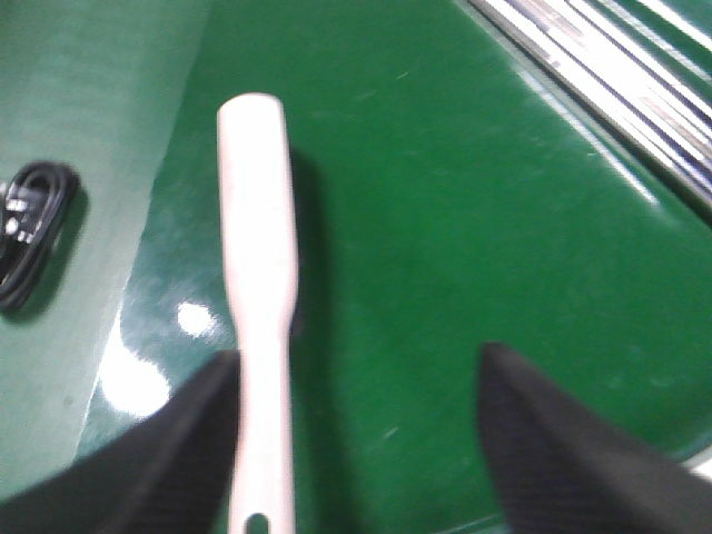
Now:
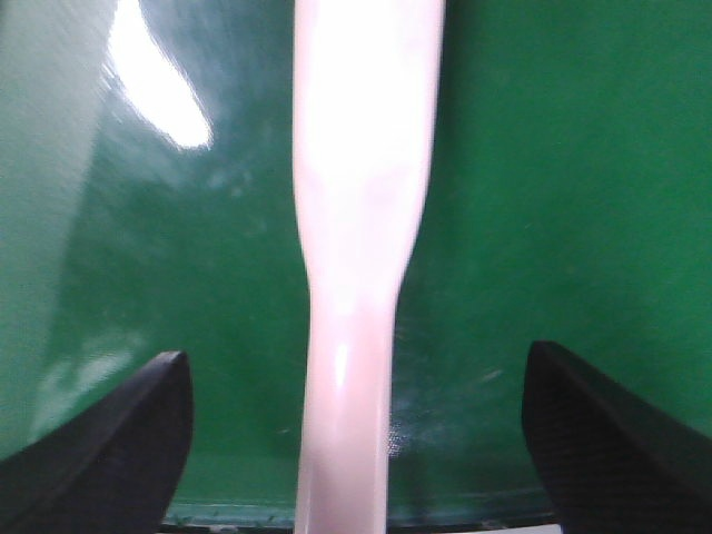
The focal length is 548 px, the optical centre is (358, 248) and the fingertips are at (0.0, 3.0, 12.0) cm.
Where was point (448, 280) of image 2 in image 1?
[345, 366]
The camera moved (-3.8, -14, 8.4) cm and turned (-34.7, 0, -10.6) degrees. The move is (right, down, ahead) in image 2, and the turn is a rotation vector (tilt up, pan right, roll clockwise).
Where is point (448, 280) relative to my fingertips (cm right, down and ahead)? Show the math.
In image 1: (345, 366)
Lens distortion: small
Without the rotation = (345, 366) rotated by (34.7, 0, 10.6) degrees = (354, 18)
Parallax in y = 18 - 280 = -262 px
Pixels from centre = 18 - 248 = -230 px
Depth = (focal length * move down - pixels from centre * move ahead) / parallax = (548 * (-14) - (-230) * 8.4) / (-262) = (-7672 - (-1932)) / (-262) = -5740 / (-262) = 21.9 cm
Right of the camera = (x - centre x) * depth / focal length = (448 - 358) * 21.9 / 548 = 3.6 cm
Down from the camera = (y - centre y) * depth / focal length = (280 - 248) * 21.9 / 548 = 1.3 cm
Offset = (right, down, depth) - fingertips = (3.6, 1.3, 21.9) - (0.0, 3.0, 12.0) = (3.6, -1.7, 9.9) cm
Between the fingers? no
